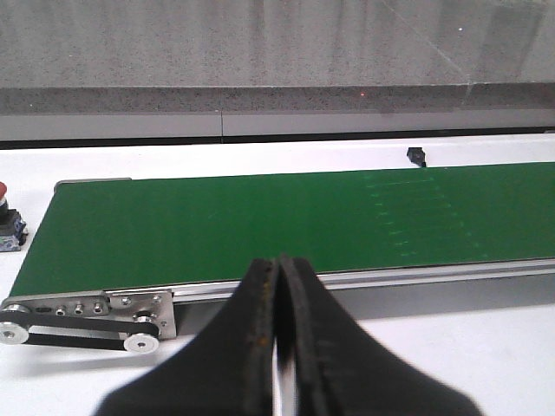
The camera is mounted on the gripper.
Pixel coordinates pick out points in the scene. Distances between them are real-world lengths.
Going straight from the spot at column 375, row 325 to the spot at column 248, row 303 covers 36 centimetres.
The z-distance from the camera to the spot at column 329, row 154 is 64 centimetres.
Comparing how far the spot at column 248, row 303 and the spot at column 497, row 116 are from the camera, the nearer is the spot at column 248, row 303.
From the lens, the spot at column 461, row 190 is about 47 centimetres away.
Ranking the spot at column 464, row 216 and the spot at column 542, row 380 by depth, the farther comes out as the spot at column 464, row 216.
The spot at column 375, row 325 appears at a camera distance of 42 centimetres.
